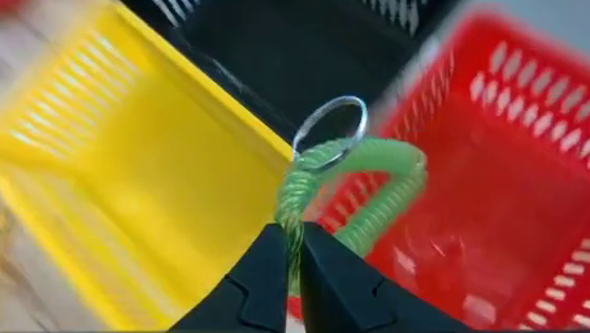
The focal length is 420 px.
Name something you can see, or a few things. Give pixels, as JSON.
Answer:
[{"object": "green coiled ring", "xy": [368, 172]}]

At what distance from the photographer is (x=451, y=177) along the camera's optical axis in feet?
0.74

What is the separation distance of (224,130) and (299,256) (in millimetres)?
159

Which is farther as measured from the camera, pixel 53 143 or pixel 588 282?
pixel 53 143

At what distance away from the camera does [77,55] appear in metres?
0.22

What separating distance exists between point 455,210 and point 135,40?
7.70 inches

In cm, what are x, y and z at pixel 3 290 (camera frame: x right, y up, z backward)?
(-29.0, -12.4, -39.3)

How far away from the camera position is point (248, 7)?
26.6 centimetres

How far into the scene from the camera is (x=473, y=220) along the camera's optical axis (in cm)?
22.1

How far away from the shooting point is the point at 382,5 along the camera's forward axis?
241mm

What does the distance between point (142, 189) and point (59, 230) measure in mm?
57

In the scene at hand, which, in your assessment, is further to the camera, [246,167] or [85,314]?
[85,314]

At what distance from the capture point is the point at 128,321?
0.18 m

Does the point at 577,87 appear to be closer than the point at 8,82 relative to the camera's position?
Yes

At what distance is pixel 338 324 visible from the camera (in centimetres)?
7.2

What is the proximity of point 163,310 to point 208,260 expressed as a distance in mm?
37

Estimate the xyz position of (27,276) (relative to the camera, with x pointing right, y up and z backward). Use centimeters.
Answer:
(-26.4, -10.9, -39.3)

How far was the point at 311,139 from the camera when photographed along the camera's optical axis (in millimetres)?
242
